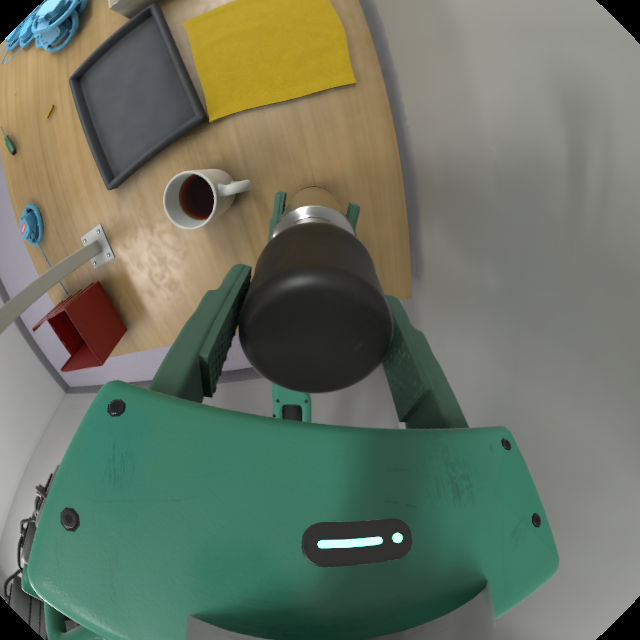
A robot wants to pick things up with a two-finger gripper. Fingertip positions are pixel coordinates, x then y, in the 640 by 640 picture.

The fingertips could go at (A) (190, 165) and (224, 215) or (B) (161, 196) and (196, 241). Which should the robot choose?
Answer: A

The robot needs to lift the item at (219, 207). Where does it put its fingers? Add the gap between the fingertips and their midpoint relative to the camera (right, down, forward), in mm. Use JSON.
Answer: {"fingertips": [[198, 164], [214, 224]], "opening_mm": 90, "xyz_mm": [-154, -170, 293]}

